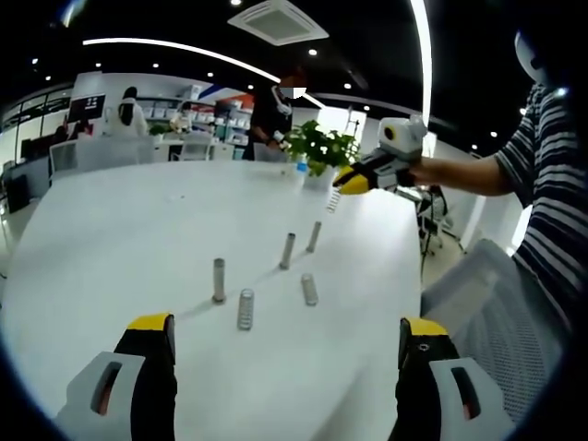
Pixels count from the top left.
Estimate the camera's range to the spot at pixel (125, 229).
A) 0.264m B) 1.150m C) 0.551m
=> A) 0.264m
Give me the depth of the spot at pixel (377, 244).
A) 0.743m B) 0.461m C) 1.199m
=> B) 0.461m
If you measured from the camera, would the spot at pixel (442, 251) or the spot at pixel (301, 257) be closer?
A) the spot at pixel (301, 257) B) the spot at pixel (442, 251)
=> A) the spot at pixel (301, 257)
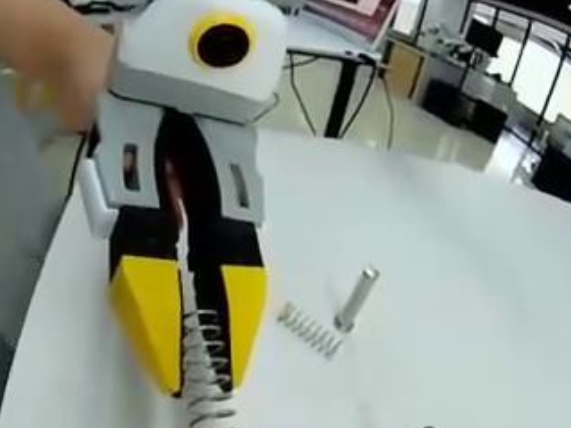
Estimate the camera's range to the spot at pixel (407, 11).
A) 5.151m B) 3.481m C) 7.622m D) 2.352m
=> A) 5.151m
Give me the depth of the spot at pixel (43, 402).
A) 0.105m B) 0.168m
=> B) 0.168m
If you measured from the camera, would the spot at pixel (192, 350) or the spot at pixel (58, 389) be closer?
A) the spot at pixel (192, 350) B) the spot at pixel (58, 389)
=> A) the spot at pixel (192, 350)
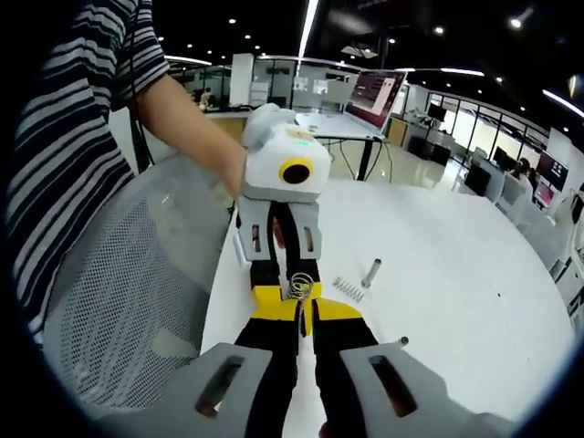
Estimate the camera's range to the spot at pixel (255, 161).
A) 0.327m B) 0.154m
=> B) 0.154m
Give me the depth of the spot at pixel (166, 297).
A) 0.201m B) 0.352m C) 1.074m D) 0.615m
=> A) 0.201m
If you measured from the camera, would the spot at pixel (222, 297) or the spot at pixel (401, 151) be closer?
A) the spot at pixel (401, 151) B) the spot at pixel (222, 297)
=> B) the spot at pixel (222, 297)
